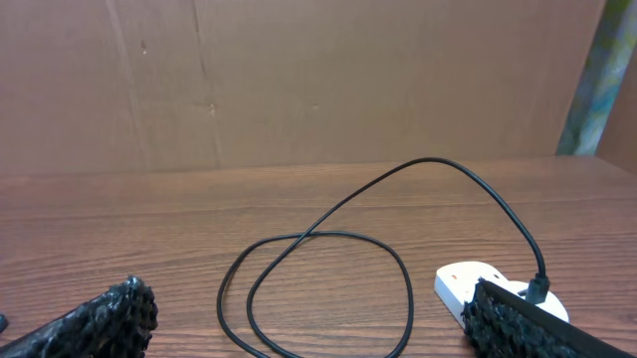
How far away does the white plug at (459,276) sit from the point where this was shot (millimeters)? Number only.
323
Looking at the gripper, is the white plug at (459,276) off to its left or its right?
right
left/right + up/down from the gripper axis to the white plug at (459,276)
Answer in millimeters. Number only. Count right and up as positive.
[143, -154]
